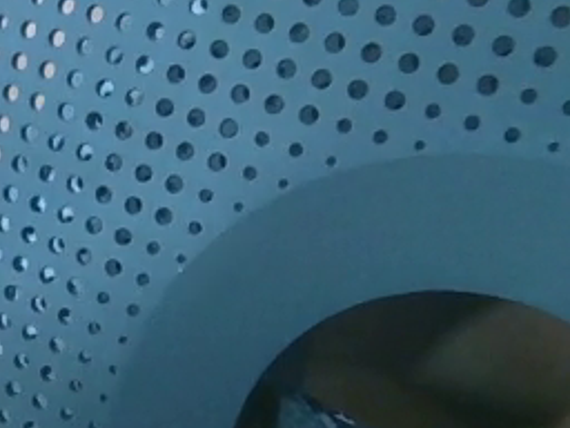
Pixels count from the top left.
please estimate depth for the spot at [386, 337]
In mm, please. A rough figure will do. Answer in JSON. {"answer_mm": 132}
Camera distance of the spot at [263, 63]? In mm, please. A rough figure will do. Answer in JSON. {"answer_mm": 123}
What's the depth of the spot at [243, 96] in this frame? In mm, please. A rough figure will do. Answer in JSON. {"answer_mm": 125}
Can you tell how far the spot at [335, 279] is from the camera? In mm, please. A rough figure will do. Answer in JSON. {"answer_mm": 122}
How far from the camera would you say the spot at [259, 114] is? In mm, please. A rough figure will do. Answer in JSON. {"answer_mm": 123}
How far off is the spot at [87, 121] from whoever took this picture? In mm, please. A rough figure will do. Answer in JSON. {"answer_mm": 128}
